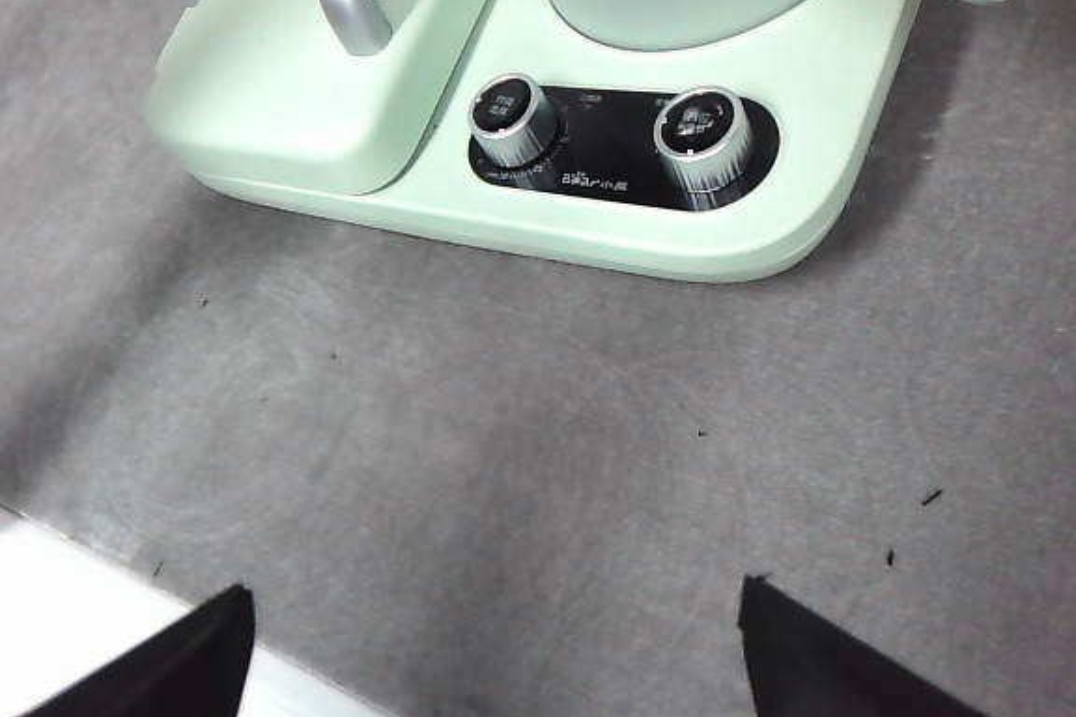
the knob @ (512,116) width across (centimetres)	3
